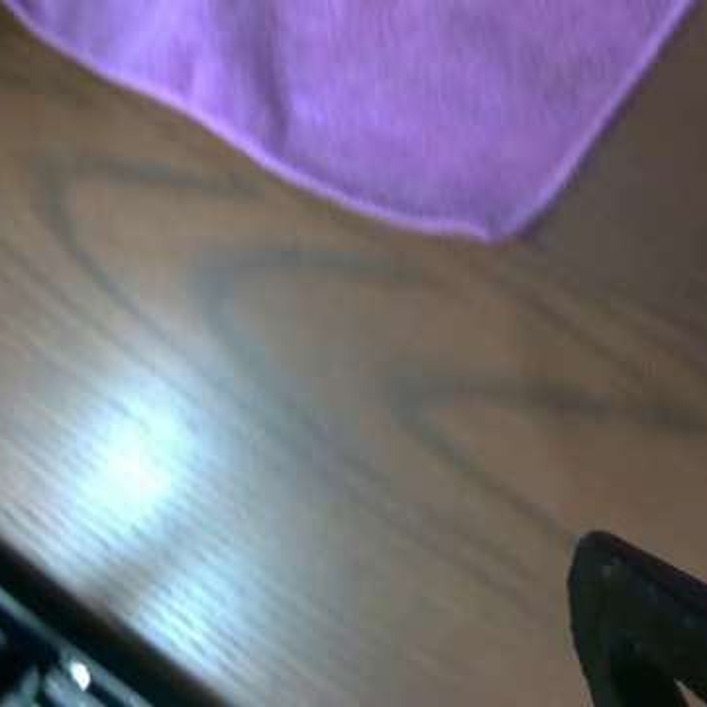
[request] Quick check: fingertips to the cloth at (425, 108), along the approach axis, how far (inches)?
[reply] Roughly 8 in
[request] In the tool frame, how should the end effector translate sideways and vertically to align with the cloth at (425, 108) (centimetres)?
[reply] 6 cm right, then 5 cm up
